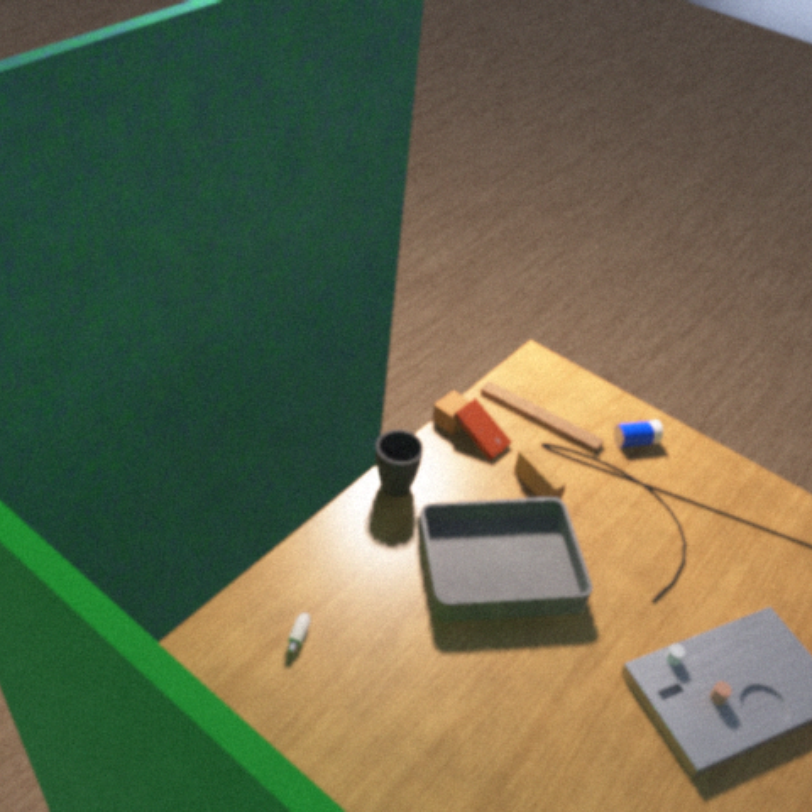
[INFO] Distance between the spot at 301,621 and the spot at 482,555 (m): 0.25
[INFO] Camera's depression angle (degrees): 43
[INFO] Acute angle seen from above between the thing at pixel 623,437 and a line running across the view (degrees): 13
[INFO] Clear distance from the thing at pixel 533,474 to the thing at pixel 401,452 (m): 0.14
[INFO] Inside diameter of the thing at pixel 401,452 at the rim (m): 0.06
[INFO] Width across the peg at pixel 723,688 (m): 0.02
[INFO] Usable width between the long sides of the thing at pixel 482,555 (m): 0.14
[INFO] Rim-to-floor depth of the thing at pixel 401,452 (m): 0.07
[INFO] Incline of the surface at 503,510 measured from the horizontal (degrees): 84
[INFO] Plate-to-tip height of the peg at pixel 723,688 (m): 0.02
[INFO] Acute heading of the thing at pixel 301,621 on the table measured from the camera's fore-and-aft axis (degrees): 11
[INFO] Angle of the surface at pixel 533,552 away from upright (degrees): 90
